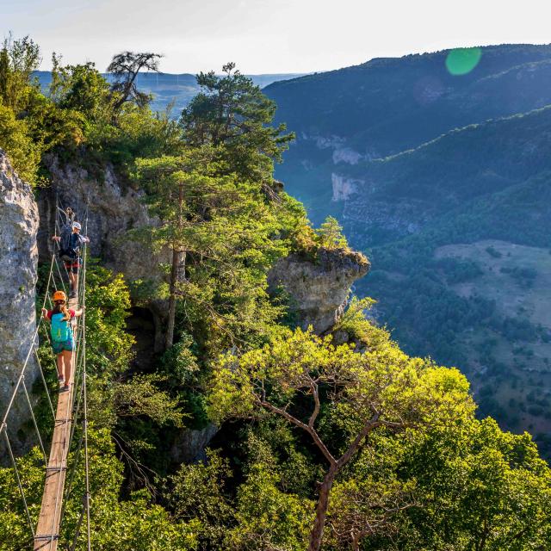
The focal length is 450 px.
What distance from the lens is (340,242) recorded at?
31.8m

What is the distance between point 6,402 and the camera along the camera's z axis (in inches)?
478

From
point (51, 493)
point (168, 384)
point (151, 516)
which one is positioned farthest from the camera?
point (168, 384)

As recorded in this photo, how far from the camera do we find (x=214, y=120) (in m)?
30.2

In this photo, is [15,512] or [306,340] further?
[306,340]

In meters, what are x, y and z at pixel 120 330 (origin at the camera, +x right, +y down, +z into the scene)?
(-5.86, 2.06, 17.02)

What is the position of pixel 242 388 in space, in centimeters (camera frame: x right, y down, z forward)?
(-95, 324, 1291)

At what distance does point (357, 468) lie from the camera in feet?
53.0

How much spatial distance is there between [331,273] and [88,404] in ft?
64.1

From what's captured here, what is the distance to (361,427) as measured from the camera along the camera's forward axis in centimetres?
1769

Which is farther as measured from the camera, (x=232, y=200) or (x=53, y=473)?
(x=232, y=200)

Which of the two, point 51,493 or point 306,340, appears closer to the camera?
point 51,493

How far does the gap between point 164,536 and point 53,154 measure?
1628 centimetres

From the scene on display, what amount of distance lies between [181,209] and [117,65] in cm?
1721

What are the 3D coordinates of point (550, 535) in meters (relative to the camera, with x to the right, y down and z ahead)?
(6.47, 6.11, 10.62)

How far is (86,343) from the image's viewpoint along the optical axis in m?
14.6

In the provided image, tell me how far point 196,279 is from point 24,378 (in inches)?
302

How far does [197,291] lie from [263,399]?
569 cm

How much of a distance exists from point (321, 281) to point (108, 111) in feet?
53.6

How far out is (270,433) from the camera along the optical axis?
20.4 m

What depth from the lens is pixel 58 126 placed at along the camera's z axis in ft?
63.8

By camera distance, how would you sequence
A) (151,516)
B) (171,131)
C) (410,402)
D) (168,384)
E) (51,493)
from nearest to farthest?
(51,493) → (151,516) → (410,402) → (168,384) → (171,131)

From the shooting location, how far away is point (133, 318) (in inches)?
935
